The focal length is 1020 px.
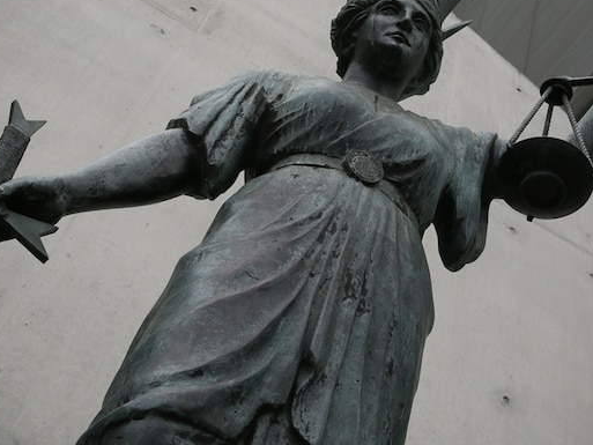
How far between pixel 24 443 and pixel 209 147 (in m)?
1.59

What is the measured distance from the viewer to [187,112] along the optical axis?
7.50 ft

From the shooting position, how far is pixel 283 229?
1.96 metres

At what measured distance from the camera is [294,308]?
1.81 meters

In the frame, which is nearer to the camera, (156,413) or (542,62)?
(156,413)

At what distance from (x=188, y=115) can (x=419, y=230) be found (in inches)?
22.5

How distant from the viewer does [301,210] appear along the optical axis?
2.01m

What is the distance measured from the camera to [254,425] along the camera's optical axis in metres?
1.64

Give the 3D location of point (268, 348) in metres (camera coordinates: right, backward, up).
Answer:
(-0.05, -1.73, -0.21)

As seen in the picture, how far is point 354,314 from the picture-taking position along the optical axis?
1876 millimetres

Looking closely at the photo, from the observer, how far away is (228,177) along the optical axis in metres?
2.25

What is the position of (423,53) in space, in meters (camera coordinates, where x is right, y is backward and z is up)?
(0.32, -2.60, 0.43)

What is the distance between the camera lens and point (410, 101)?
18.7ft

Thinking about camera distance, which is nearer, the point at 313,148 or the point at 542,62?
the point at 313,148

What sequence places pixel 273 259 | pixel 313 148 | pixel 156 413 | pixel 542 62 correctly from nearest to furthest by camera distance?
pixel 156 413 → pixel 273 259 → pixel 313 148 → pixel 542 62

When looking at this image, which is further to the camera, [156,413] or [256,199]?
[256,199]

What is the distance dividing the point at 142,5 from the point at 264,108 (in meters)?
2.93

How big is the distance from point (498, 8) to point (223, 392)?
11202 mm

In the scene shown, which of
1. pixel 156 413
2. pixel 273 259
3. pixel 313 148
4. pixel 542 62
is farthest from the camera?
pixel 542 62

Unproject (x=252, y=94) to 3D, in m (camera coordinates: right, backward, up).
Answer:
(-0.10, -2.33, 0.29)

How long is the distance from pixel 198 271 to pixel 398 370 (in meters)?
0.41

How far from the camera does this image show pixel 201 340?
1694mm

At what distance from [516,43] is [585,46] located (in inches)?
75.5
